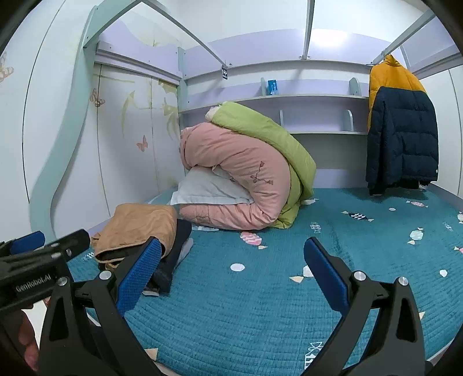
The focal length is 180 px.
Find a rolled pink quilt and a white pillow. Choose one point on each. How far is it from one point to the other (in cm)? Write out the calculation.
Rolled pink quilt: at (240, 179), depth ≈ 70.9 cm
White pillow: at (208, 191), depth ≈ 74.0 cm
Offset in the image plane ≈ 13.9 cm
Depth offset = 74.0 - 70.9 = 3.1 cm
Straight-line distance = sqrt(offset in the image plane^2 + depth offset^2) = sqrt(13.9^2 + 3.1^2) = 14.2 cm
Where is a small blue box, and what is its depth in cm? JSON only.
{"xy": [272, 87], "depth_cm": 100.5}
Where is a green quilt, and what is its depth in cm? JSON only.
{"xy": [275, 145], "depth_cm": 72.4}
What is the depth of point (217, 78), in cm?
118.0
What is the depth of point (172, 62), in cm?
105.6
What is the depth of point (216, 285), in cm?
42.4
